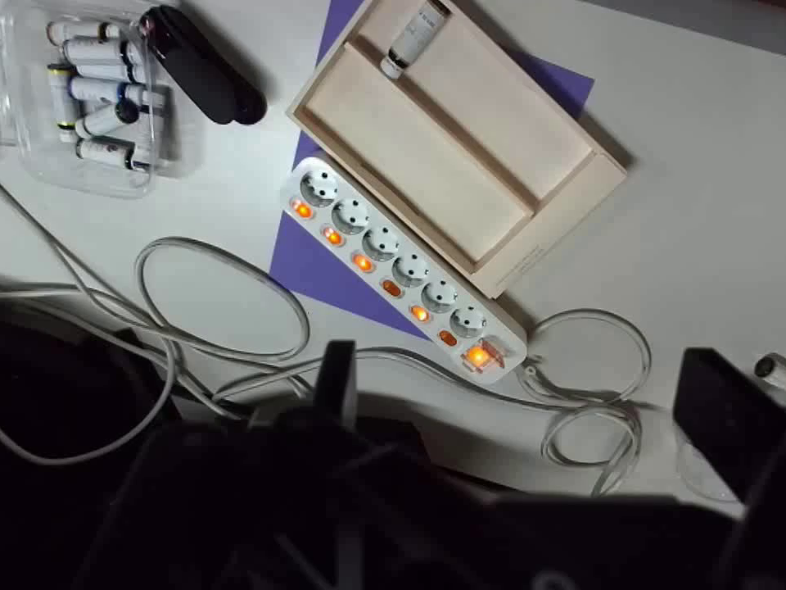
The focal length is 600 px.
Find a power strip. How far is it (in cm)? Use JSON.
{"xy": [329, 203], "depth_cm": 62.1}
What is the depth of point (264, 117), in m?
0.628
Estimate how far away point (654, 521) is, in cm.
9.2
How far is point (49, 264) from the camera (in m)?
0.754
